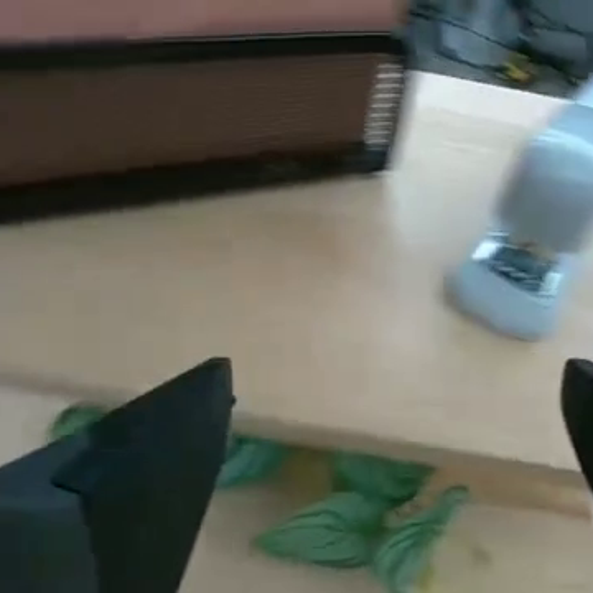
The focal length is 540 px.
Prompt: up or down in the picture so the gripper points at the grey stapler at 546,198
[1] down
[2] up
Response: [2] up

Prompt: Robot, how far forward along the approach axis is the grey stapler at 546,198 from your fingertips?
[1] 0.074 m
[2] 0.045 m
Response: [2] 0.045 m

Prompt: Side offset from my fingertips to the grey stapler at 546,198?
[1] left 0.038 m
[2] right 0.038 m
Response: [2] right 0.038 m

